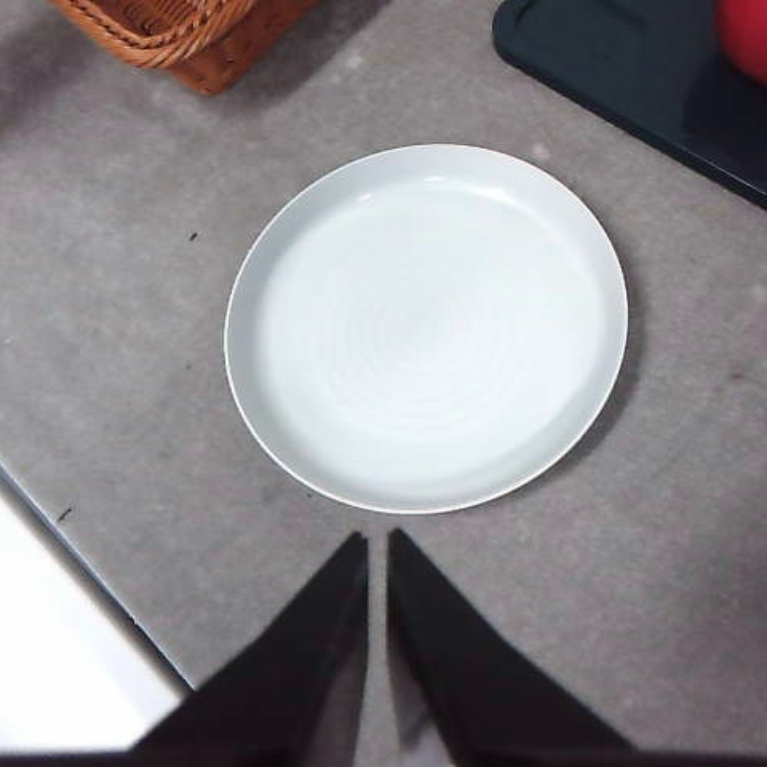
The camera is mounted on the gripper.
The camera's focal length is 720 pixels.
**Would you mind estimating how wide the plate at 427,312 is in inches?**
About 7.3 inches

